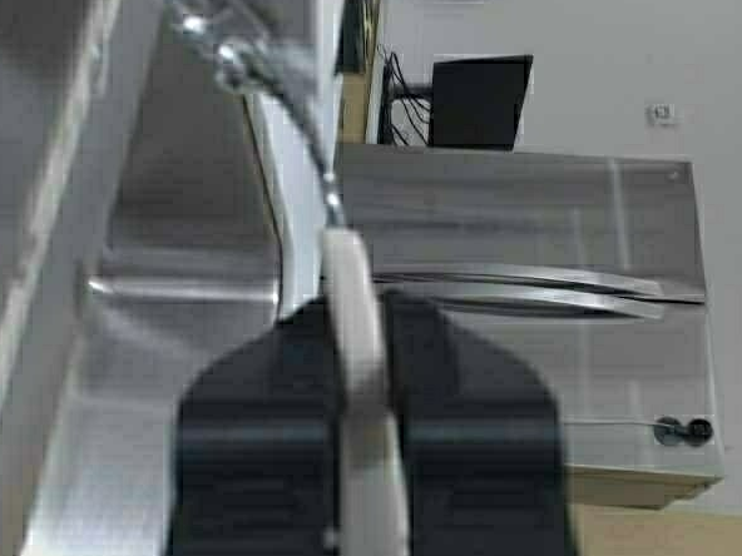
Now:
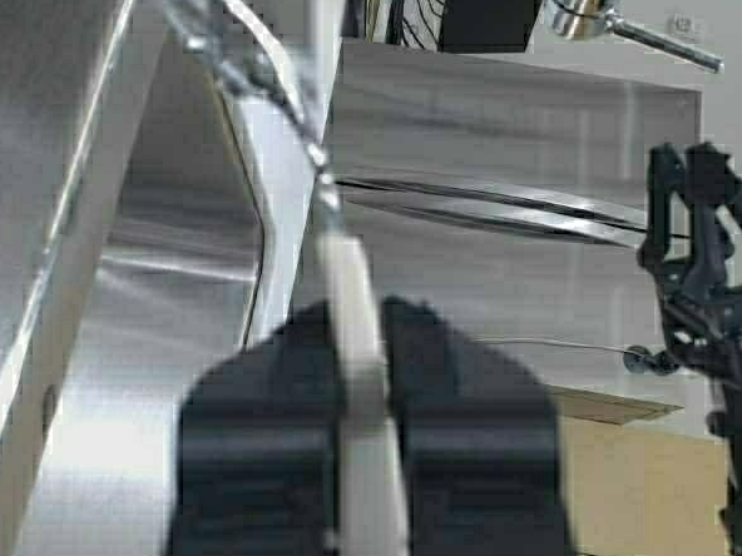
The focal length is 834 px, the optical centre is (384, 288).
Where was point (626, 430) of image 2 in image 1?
[666, 513]
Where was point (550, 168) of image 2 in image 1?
[553, 249]
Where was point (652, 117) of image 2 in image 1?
[647, 192]
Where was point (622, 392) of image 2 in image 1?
[656, 467]
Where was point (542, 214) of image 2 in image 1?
[544, 291]
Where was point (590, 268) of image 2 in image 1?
[606, 343]
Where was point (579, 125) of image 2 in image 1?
[576, 206]
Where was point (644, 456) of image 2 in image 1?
[687, 539]
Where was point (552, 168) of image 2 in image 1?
[554, 249]
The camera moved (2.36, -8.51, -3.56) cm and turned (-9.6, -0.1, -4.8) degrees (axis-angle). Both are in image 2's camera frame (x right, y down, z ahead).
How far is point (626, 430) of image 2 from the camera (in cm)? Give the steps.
Match in image 1: (666, 513)
Lens distortion: small
Without the rotation = (666, 513) rotated by (9.6, 0.1, 4.8) degrees = (645, 390)
Shift in y = 390 - 430 = -40 px
Pixels from centre = 390 - 288 = 102 px
Depth = (focal length * move down - pixels from centre * move ahead) / shift = (834 * (-8.51) - 102 * (-3.56)) / (-40) = (-7097.34 - (-363.12)) / (-40) = -6734.22 / (-40) = 168.4 cm
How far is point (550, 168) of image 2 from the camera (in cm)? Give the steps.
Match in image 1: (553, 249)
Lens distortion: small
Without the rotation = (553, 249) rotated by (9.6, 0.1, 4.8) degrees = (567, 121)
Shift in y = 121 - 168 = -47 px
Pixels from centre = 121 - 288 = -167 px
Depth = (focal length * move down - pixels from centre * move ahead) / shift = (834 * (-8.51) - (-167) * (-3.56)) / (-47) = (-7097.34 - 594.52) / (-47) = -7691.86 / (-47) = 163.7 cm
